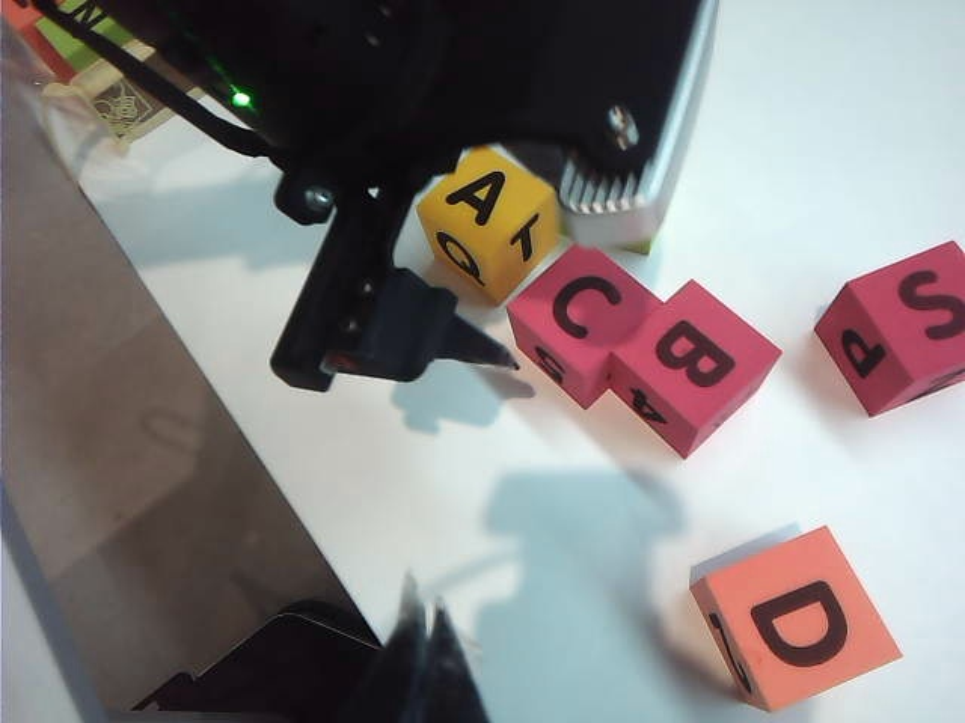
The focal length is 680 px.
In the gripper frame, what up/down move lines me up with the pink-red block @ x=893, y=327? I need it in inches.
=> 2.3 in down
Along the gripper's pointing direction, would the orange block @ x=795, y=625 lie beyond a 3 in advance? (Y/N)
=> Y
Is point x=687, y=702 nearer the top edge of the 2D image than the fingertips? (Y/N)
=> N
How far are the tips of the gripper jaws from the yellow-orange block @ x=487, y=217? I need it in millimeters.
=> 264 mm
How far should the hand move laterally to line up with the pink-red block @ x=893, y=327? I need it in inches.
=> 6.8 in to the right
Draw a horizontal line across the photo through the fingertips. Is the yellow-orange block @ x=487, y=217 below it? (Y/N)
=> N
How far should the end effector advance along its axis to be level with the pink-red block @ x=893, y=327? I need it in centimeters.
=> 19.4 cm
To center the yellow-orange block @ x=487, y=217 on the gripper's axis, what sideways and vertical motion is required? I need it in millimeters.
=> 2 mm to the right, then 35 mm down
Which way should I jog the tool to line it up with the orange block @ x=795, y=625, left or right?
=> Right
